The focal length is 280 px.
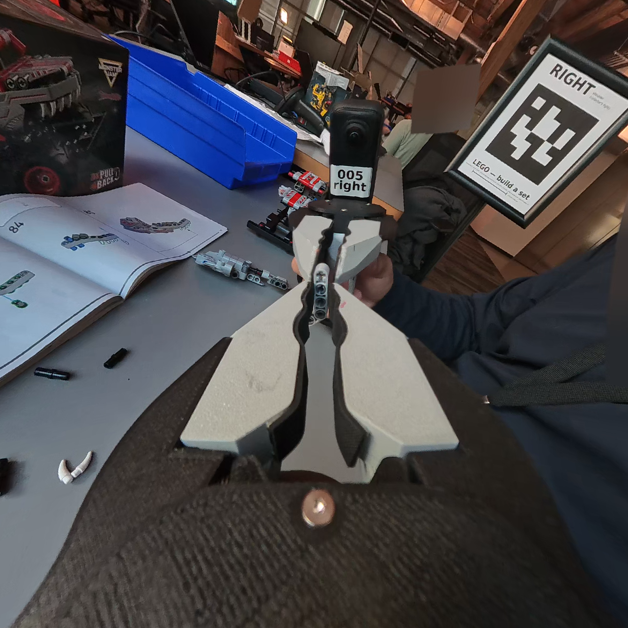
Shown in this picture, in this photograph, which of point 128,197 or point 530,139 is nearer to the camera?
point 128,197

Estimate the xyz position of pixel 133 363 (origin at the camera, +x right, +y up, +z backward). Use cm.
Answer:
(-12.9, -3.5, -20.6)

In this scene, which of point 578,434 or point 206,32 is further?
point 206,32

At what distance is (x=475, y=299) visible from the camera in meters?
0.403

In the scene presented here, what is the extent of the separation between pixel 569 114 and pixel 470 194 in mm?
768

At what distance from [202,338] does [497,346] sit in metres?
0.328

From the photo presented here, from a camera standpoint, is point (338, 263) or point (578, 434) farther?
point (578, 434)

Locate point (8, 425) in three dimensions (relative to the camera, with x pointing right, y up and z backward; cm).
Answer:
(-16.1, -5.9, -15.4)

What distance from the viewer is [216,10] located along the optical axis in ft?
2.915

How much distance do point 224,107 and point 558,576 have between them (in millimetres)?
770

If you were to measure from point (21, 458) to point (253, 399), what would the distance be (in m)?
0.159

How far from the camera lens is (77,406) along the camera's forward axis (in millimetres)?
173

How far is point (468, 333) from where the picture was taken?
0.394 metres

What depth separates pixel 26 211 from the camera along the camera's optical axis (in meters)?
0.235

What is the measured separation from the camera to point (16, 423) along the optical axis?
0.156m

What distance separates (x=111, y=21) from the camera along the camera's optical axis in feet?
11.766

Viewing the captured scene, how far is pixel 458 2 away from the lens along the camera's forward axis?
4790 millimetres
